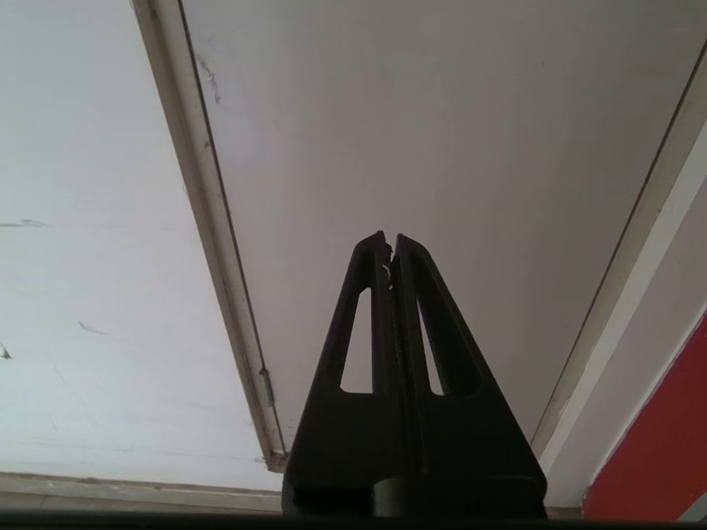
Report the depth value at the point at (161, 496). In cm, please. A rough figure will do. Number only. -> 111
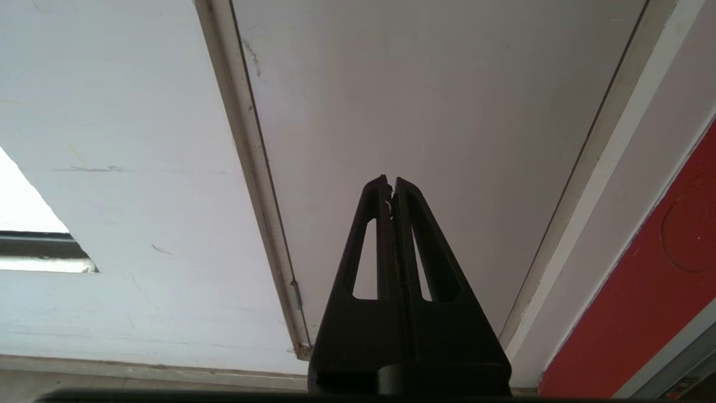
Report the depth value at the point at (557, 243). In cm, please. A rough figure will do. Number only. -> 70
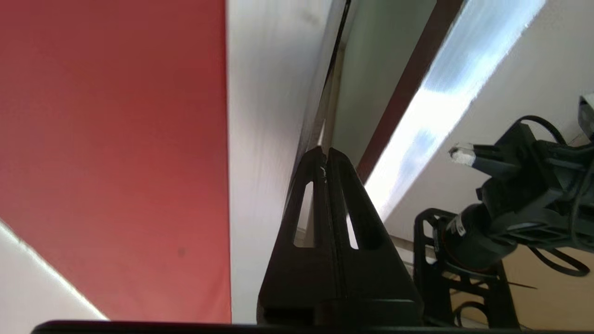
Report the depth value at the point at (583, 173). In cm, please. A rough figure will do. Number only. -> 31
